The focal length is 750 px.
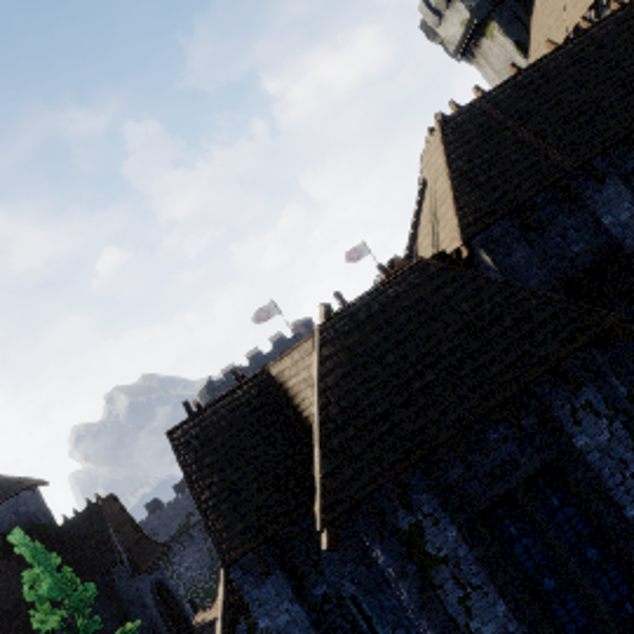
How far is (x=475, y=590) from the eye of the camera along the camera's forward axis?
50.4 ft

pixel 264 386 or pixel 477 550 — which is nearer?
pixel 477 550

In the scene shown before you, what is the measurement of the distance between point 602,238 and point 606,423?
5581mm

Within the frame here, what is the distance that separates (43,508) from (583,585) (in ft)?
118

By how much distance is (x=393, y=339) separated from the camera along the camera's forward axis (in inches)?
658

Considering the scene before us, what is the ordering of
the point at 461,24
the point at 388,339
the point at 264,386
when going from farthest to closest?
1. the point at 461,24
2. the point at 264,386
3. the point at 388,339

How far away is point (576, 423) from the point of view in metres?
15.7

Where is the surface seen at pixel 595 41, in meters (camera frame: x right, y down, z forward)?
(7.96, -7.98, 20.99)

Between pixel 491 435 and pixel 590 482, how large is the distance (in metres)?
2.01

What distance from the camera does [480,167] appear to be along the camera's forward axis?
64.5 ft

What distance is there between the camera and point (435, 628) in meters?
15.5

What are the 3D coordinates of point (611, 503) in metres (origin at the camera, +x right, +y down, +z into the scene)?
(5.60, 3.37, 15.77)

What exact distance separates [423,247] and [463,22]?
25253mm

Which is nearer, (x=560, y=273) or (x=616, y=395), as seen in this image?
(x=616, y=395)

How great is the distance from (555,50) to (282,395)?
40.9ft

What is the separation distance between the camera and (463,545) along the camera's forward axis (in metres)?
15.4

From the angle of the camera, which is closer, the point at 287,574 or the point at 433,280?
the point at 433,280

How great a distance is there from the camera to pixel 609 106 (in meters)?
19.6

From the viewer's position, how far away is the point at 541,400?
15.9m

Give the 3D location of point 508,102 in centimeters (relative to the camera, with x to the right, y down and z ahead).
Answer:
(534, -610, 2064)

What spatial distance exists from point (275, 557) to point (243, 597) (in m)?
1.09

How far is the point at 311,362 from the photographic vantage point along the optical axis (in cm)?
1899

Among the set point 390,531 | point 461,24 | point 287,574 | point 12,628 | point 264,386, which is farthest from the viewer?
point 461,24
